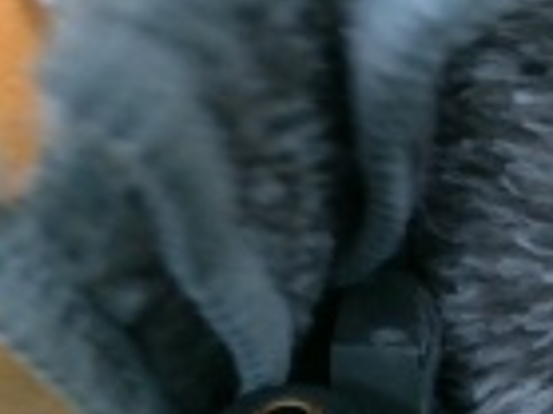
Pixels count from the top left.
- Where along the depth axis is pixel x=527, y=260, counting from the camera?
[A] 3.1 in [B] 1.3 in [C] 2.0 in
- A
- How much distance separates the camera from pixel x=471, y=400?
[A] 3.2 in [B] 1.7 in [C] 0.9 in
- A
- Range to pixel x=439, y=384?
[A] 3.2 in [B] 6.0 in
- A
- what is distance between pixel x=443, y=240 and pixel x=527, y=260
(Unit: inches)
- 0.3 in
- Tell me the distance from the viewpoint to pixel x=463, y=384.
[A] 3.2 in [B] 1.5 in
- A
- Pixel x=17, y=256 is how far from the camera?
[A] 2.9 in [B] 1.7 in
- A
